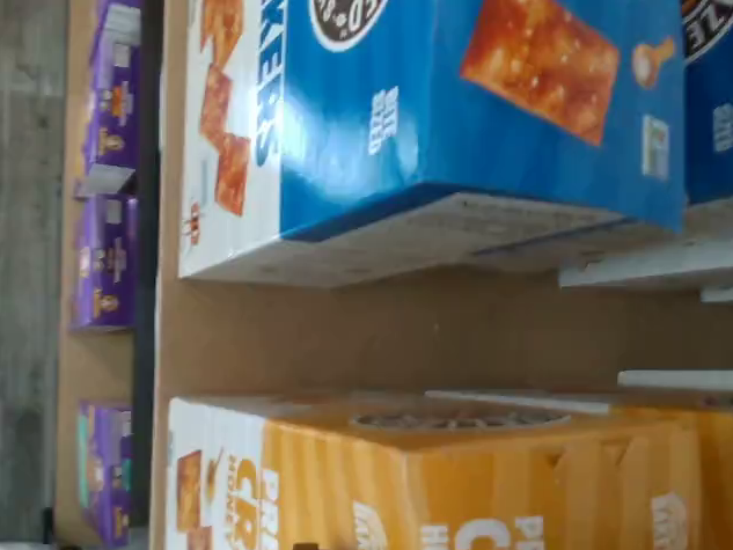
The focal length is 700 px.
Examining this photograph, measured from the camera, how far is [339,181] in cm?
16.6

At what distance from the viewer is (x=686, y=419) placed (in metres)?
0.213

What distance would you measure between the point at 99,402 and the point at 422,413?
29.15 inches

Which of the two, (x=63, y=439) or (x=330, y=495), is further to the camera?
(x=63, y=439)

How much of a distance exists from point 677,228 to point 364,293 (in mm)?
215

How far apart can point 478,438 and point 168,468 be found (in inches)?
8.06

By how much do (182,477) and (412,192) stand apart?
18.2cm

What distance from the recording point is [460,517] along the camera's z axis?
120 millimetres

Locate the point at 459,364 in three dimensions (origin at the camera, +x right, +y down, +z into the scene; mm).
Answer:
(51, 49, 384)

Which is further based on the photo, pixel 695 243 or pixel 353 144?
pixel 695 243

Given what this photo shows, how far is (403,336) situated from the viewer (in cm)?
36.9

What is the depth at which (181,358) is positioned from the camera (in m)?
0.317

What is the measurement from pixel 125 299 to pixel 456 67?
0.669 meters

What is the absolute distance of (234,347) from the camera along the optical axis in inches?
12.89

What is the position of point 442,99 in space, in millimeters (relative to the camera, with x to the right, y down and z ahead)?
(15, -34, 134)

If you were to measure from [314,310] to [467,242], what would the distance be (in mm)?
158

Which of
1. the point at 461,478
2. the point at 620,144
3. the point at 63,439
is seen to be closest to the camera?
the point at 461,478

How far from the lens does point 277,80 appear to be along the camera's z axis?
213mm

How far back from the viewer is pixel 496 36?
0.139 m

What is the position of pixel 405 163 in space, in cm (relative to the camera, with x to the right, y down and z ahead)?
(0.8, -2.2, 13.9)

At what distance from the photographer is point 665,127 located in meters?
0.158

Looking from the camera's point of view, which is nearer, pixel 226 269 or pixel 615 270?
pixel 226 269

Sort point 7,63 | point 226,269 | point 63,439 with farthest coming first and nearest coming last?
point 7,63 > point 63,439 > point 226,269
